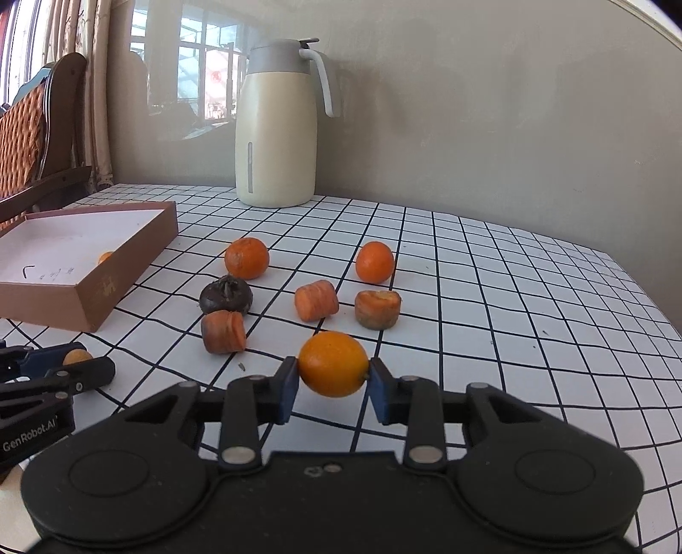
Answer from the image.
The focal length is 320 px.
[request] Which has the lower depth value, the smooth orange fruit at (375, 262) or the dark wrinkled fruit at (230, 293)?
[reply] The dark wrinkled fruit
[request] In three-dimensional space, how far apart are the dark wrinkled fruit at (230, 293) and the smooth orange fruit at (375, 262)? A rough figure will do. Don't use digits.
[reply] Five inches
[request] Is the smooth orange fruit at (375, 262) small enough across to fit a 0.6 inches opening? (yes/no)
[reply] No
